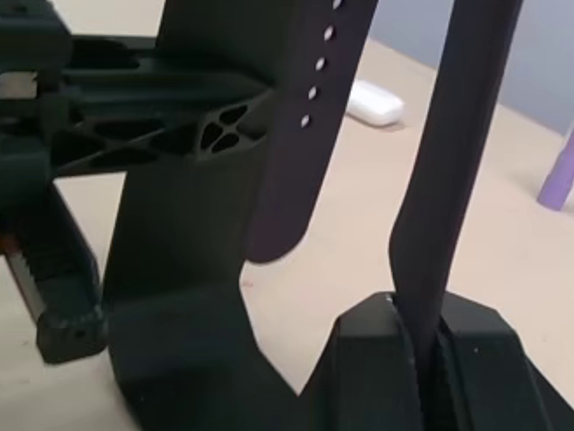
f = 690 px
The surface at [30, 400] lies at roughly twenty-one centimetres from the camera.
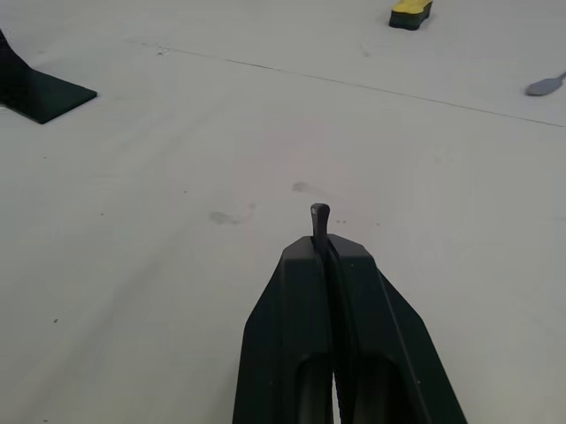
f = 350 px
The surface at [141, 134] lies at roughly twenty-seven centimetres from the camera.
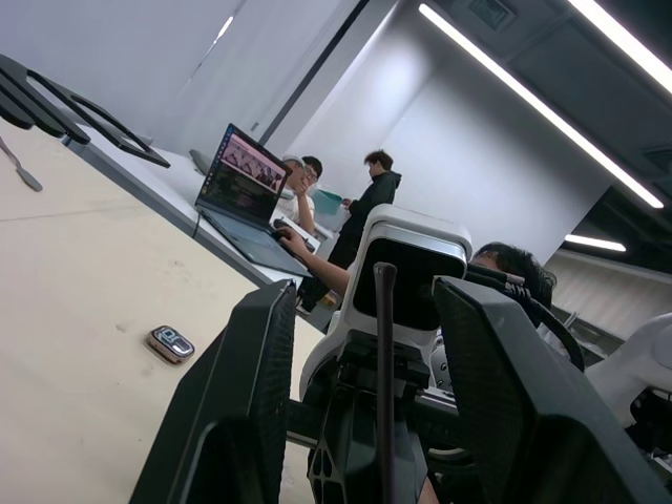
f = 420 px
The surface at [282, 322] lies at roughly nine centimetres from the camera.
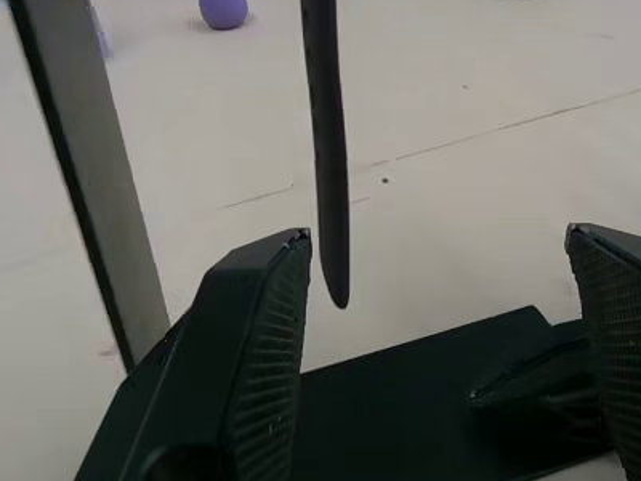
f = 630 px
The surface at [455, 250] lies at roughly twenty-four centimetres from the camera.
